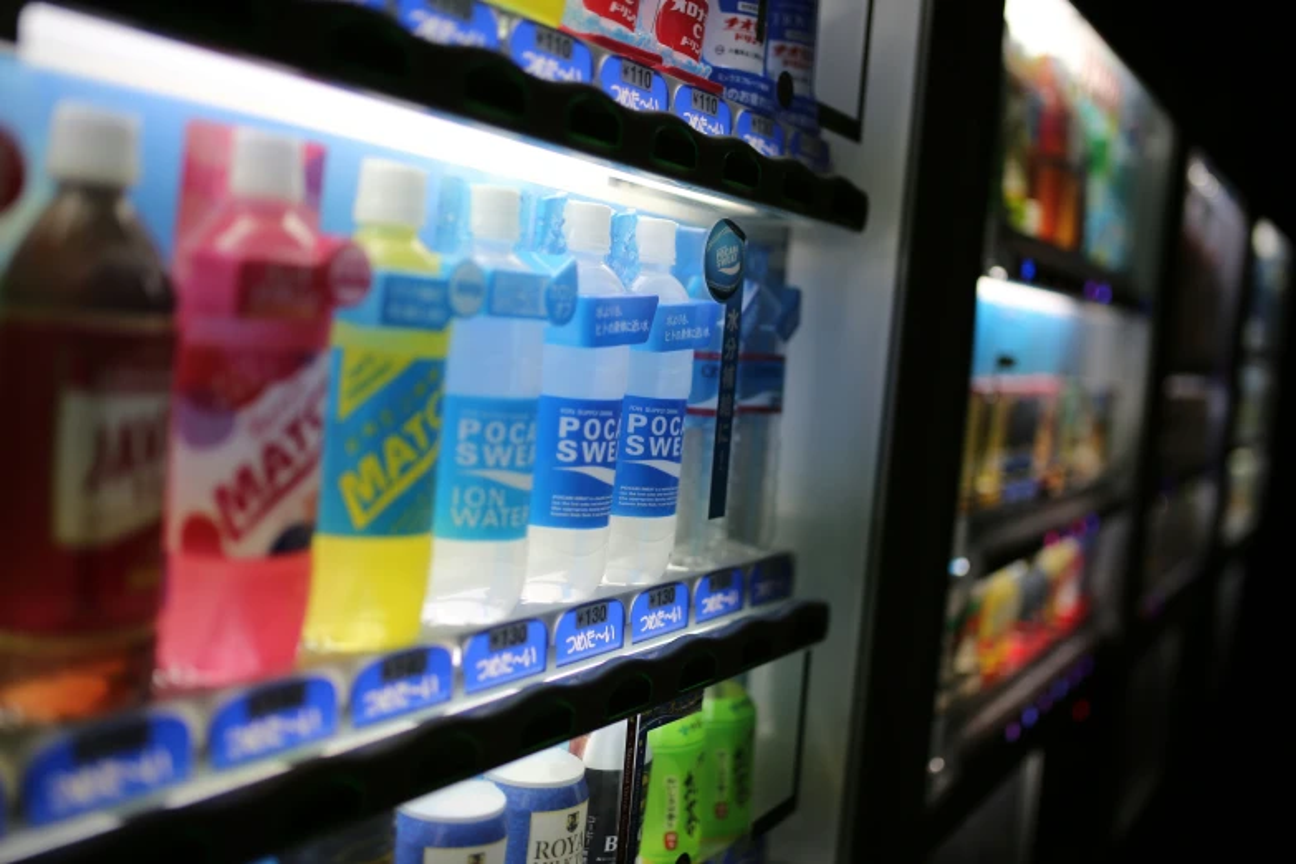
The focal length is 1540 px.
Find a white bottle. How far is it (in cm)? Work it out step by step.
Location: (487, 437)
Opposite edges: (474, 623), (504, 189)
Size in the image = √((504 - 474)² + (623 - 189)²) = 435 px
True size ≈ 19.8 cm
Depth = focal length × true size / size in the image = 1540 × 19.8 / 435 = 70.1 cm
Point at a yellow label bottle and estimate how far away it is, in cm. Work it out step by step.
Location: (379, 431)
Opposite edges: (363, 649), (403, 166)
Size in the image = √((403 - 363)² + (649 - 166)²) = 485 px
True size ≈ 20.6 cm
Depth = focal length × true size / size in the image = 1540 × 20.6 / 485 = 65.4 cm
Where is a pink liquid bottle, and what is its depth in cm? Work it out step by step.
Location: (244, 426)
Opposite edges: (224, 679), (268, 133)
Size in the image = √((268 - 224)² + (679 - 133)²) = 548 px
True size ≈ 21.5 cm
Depth = focal length × true size / size in the image = 1540 × 21.5 / 548 = 60.4 cm
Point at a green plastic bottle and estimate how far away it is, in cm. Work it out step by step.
Location: (727, 763)
Opposite edges: (724, 844), (730, 681)
Size in the image = √((730 - 724)² + (844 - 681)²) = 163 px
True size ≈ 9.4 cm
Depth = focal length × true size / size in the image = 1540 × 9.4 / 163 = 88.8 cm
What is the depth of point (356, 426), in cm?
64.9
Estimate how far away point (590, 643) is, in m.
0.73
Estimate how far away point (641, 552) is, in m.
0.81
